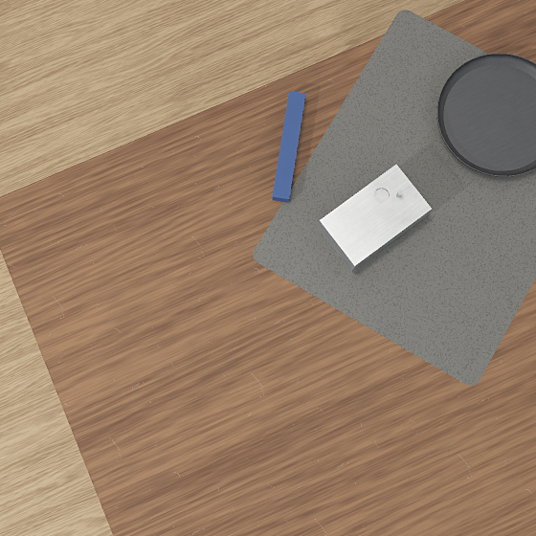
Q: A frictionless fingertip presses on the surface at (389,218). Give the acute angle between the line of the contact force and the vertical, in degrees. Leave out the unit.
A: 0
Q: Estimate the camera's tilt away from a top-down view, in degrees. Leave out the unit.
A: 10
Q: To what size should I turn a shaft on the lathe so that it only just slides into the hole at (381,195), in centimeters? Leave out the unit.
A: 1.9
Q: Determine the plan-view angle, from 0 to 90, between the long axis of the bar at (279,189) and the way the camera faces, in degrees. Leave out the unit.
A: 11
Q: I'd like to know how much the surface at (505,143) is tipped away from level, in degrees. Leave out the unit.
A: 0
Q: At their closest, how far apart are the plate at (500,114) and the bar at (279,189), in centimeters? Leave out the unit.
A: 17.1
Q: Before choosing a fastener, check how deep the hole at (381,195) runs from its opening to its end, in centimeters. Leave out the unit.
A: 0.4
